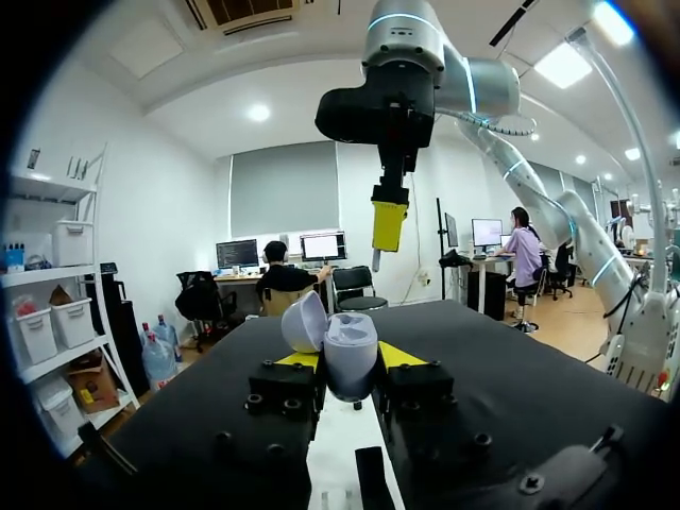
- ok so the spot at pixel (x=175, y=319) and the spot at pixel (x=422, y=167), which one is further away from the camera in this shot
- the spot at pixel (x=422, y=167)
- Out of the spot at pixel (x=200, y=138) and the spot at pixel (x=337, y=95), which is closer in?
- the spot at pixel (x=337, y=95)
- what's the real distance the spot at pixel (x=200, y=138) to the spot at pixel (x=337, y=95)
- about 294 centimeters
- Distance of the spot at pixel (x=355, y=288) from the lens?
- about 170 centimeters
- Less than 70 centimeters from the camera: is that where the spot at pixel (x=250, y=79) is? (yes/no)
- no
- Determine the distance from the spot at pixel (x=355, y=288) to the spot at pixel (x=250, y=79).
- about 204 centimeters
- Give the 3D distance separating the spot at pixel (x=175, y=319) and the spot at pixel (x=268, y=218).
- about 175 centimeters
